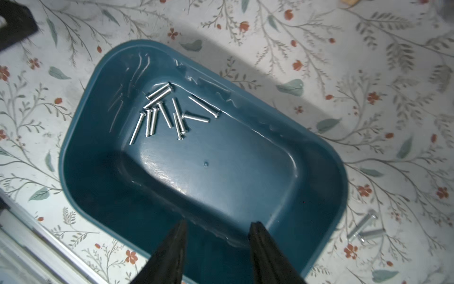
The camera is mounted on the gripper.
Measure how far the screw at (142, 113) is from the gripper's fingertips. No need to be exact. Approximately 6 inches.
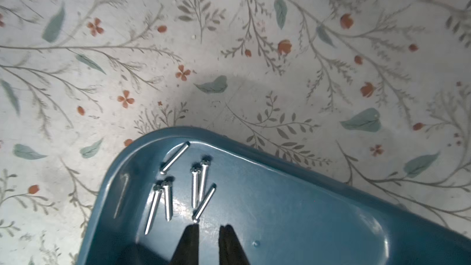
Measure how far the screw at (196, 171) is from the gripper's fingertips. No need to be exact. Approximately 3 inches.
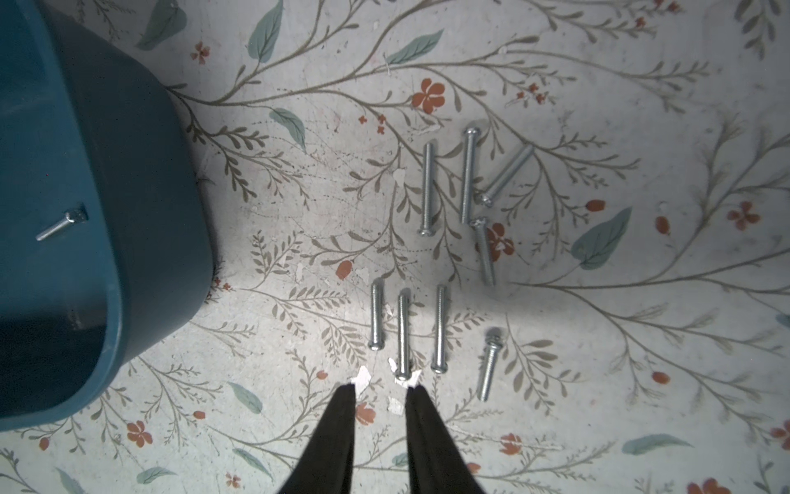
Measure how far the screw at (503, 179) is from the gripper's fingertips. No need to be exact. Approximately 4 inches.
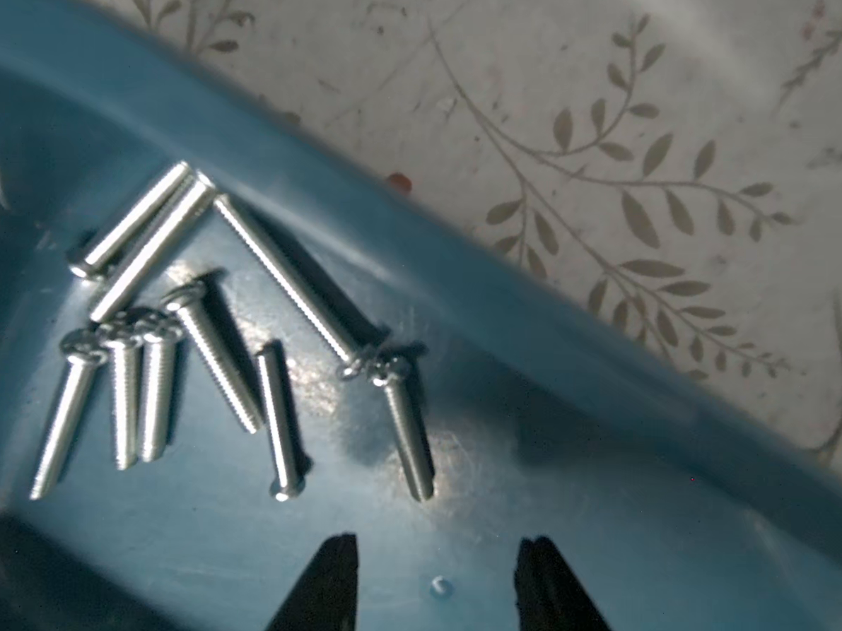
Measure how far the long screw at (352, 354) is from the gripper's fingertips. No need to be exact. Approximately 2 inches.
